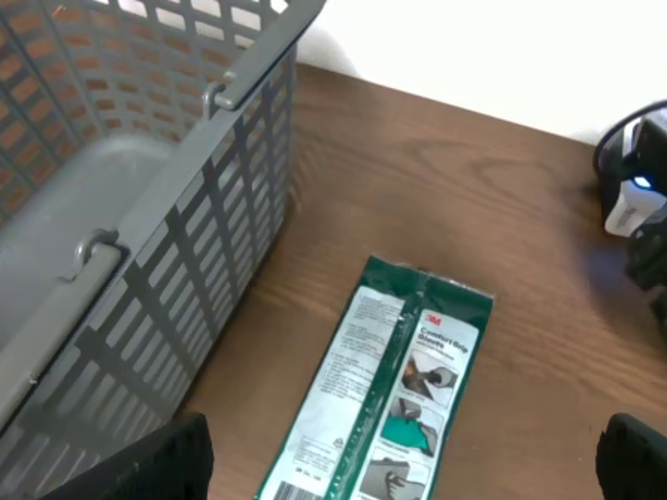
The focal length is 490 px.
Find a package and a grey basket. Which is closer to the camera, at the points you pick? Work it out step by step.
Package: at (354, 472), depth ≈ 40.8 cm
Grey basket: at (105, 136), depth ≈ 51.8 cm
Comparison: 40.8 < 51.8
Closer: package
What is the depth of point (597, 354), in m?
0.505
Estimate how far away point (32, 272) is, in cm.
45.2
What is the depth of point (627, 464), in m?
0.084
